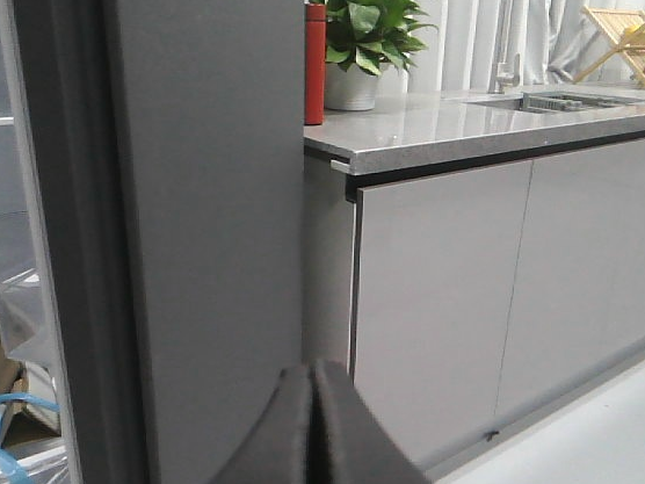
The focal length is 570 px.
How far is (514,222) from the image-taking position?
1268 millimetres

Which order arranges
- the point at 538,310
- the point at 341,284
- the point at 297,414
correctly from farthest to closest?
the point at 538,310, the point at 341,284, the point at 297,414

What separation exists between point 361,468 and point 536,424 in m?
1.857

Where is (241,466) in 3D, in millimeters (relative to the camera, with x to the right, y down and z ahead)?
(-11, 30, 77)

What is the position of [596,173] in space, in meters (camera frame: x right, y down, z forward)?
(0.674, -0.168, 1.419)

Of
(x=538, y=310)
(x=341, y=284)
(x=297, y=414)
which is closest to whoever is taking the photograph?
(x=297, y=414)

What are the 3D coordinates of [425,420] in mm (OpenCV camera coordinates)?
(230, 401, 1281)

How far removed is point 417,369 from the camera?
1.209 m

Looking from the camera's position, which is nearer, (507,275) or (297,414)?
(297,414)

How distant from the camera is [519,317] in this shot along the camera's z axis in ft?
4.596

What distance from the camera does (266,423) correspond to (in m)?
0.088

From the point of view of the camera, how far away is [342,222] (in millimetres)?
1004

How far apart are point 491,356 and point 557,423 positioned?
541mm

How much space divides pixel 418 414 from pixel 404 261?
387mm

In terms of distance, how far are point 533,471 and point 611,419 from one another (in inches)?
15.49

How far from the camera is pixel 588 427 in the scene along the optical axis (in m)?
1.729

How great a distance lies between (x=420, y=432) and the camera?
1.278 meters

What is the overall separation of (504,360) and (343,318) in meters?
0.579

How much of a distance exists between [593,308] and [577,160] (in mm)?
505

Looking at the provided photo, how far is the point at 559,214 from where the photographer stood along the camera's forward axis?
136.8 cm

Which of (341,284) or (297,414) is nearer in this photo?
(297,414)

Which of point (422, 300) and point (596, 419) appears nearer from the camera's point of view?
point (422, 300)

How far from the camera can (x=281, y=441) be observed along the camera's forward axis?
8.3 centimetres
